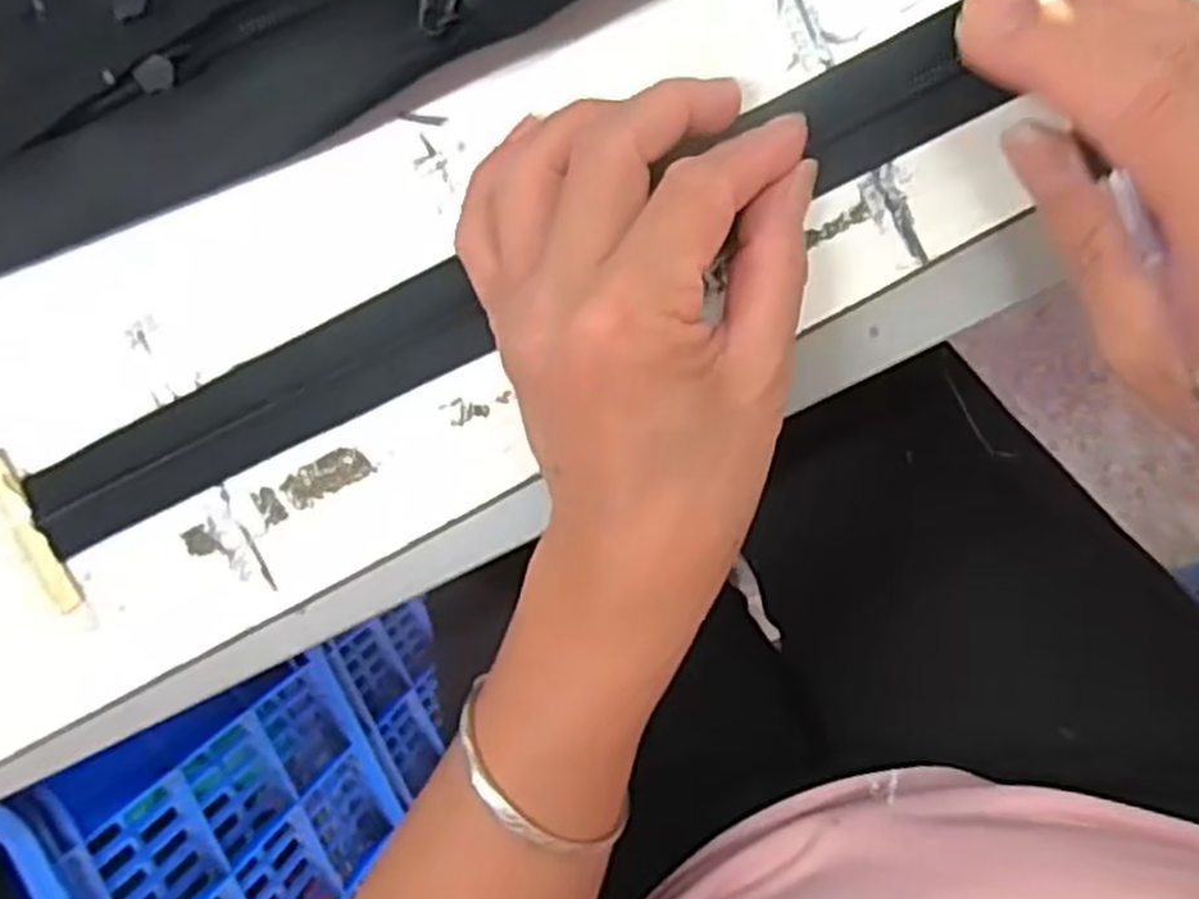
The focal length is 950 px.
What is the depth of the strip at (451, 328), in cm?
29.1
